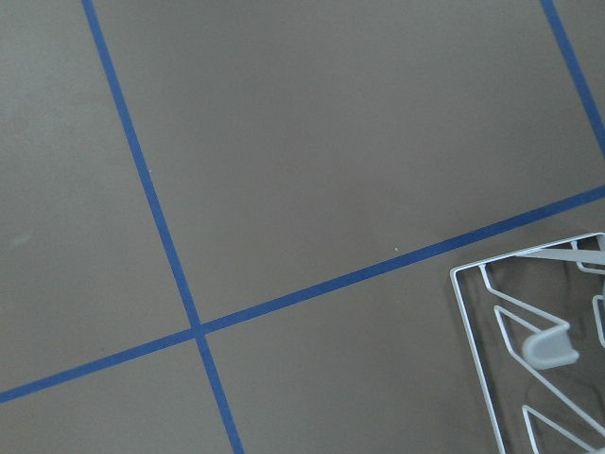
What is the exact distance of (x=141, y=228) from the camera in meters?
0.421

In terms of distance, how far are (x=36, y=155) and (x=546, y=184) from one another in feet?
1.575

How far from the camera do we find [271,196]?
407 mm

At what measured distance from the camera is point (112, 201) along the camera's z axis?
42.5 cm

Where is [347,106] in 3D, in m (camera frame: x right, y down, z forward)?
(0.041, -0.112, 0.400)

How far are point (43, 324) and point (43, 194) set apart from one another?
12.9 cm

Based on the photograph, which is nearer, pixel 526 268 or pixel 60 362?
pixel 526 268

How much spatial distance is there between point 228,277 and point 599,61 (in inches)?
14.95

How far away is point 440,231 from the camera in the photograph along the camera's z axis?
39.0 cm

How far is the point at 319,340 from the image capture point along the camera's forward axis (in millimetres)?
402

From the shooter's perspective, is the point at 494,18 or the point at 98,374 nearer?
the point at 494,18

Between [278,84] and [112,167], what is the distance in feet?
0.585

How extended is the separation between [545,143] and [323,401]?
302 mm

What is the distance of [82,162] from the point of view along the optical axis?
1.406ft

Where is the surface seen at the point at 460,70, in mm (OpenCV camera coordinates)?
(141, -141, 390)

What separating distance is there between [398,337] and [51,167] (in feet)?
1.216

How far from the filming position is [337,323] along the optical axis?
0.400 m

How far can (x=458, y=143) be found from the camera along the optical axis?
38.9 centimetres

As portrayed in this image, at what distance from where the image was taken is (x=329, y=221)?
1.317 feet

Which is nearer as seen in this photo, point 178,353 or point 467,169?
point 467,169

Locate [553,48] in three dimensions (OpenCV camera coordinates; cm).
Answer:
(21.9, -15.7, 38.1)
